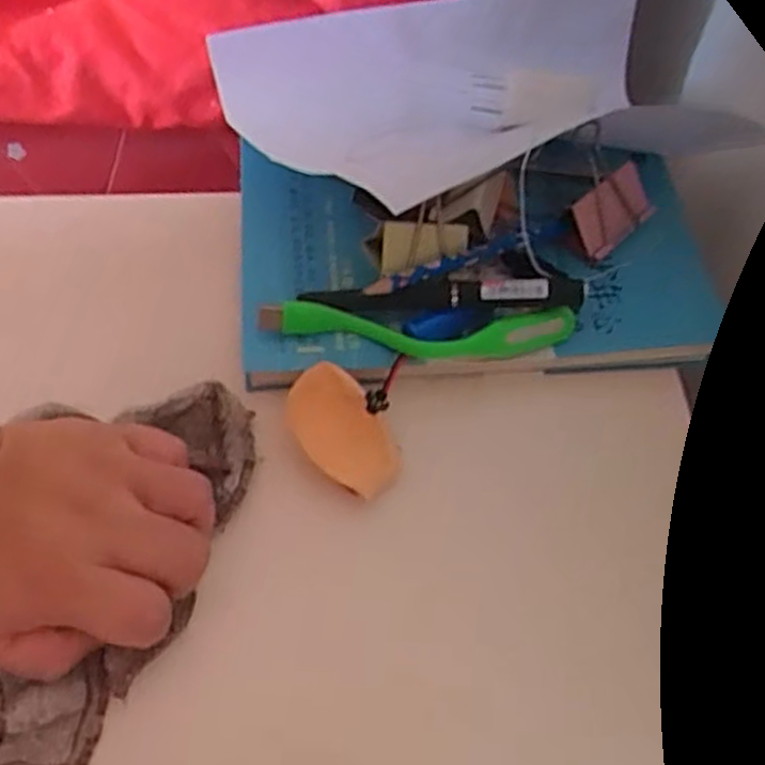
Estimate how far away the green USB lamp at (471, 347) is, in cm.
37.2
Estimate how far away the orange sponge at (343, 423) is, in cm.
36.1
